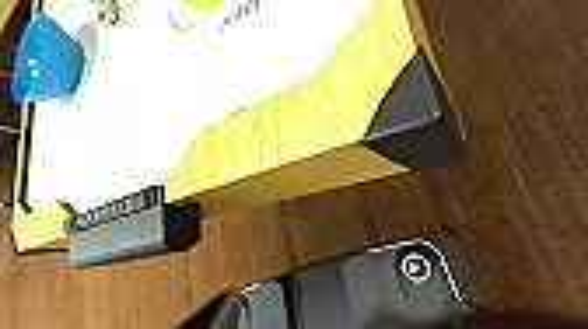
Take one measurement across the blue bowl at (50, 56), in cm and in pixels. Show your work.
True span ≈ 11.9 cm
Edge pixels: (44, 96), (55, 24)
Span in pixels = √((55 − 44)² + (96 − 24)²) = 73 px
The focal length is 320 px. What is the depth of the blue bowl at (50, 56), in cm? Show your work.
Distance from the camera = focal length × true span ÷ span in pixels = 320 × 11.9 ÷ 73 = 52.2 cm
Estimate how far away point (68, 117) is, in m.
0.543
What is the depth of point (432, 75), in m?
0.201
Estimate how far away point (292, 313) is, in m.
0.823
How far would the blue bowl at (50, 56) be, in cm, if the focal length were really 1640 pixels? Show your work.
Distance from the camera = focal length × true span ÷ span in pixels = 1640 × 11.9 ÷ 73 = 267.3 cm
